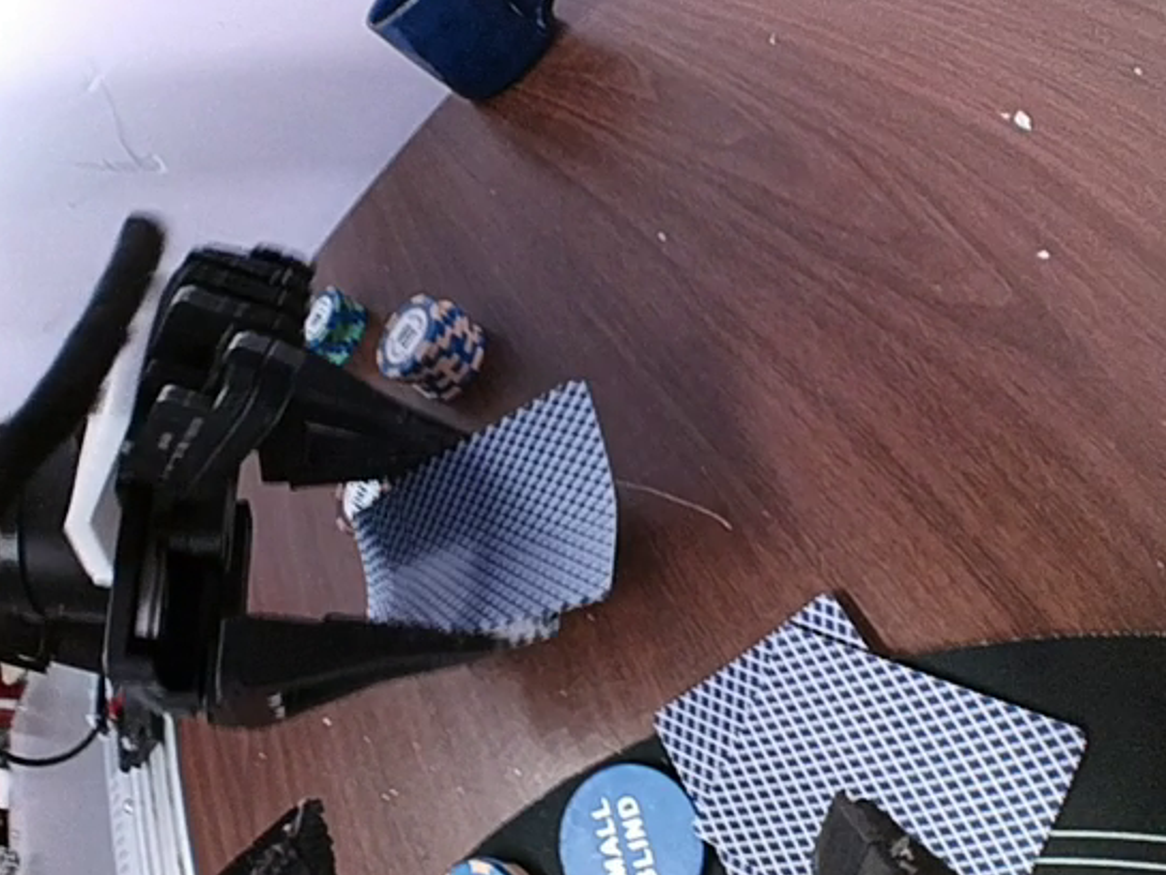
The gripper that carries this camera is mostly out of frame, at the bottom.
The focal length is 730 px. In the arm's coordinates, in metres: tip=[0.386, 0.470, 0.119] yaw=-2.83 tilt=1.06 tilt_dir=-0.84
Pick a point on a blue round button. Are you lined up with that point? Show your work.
Blue round button: pixel (632, 852)
Going straight down, the gripper lands at: (806, 829)
Error right in the image ≈ -0.052 m
Error up in the image ≈ -0.003 m
Image right, in the arm's axes = (cos(yaw), sin(yaw)) = (cos(-2.83), sin(-2.83)) = (-0.952, -0.307)
Image up, in the arm's axes = (-sin(yaw), cos(yaw)) = (0.307, -0.952)
Move = error right · image right + error up · image up = -0.052 · (-0.952, -0.307) + (-0.003) · (0.307, -0.952) = (0.049, 0.019) m
Target = tip + move = (0.386, 0.470) + (0.049, 0.019) = (0.435, 0.489) m
Distance to move = √(0.049² + 0.019²) = 0.053 m
Lined up (within 0.02 m)? 0.053 ≥ 0.02, so no
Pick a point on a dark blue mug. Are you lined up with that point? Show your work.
Dark blue mug: pixel (461, 11)
Going straight down, the gripper lands at: (806, 829)
Error right in the image ≈ -0.092 m
Error up in the image ≈ 0.395 m
Image right, in the arm's axes = (cos(yaw), sin(yaw)) = (cos(-2.83), sin(-2.83)) = (-0.952, -0.307)
Image up, in the arm's axes = (-sin(yaw), cos(yaw)) = (0.307, -0.952)
Move = error right · image right + error up · image up = -0.092 · (-0.952, -0.307) + 0.395 · (0.307, -0.952) = (0.209, -0.348) m
Target = tip + move = (0.386, 0.470) + (0.209, -0.348) = (0.595, 0.122) m
Distance to move = √(0.209² + (-0.348)²) = 0.406 m
Lined up (within 0.02 m)? 0.406 ≥ 0.02, so no
